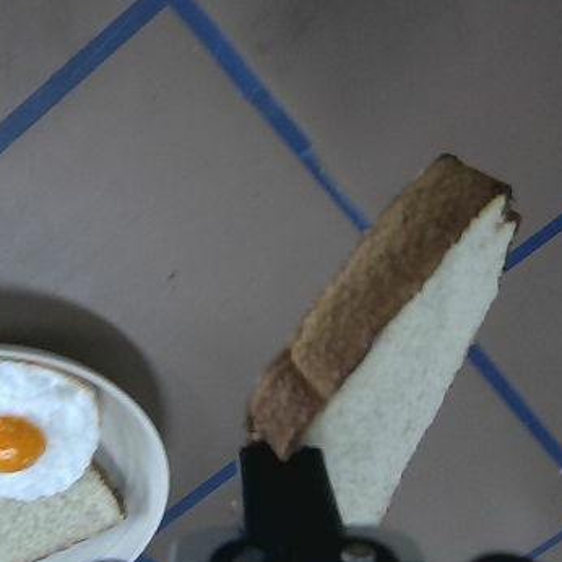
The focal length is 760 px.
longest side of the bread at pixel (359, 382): 2.8 inches
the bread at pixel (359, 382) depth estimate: 6.1 inches
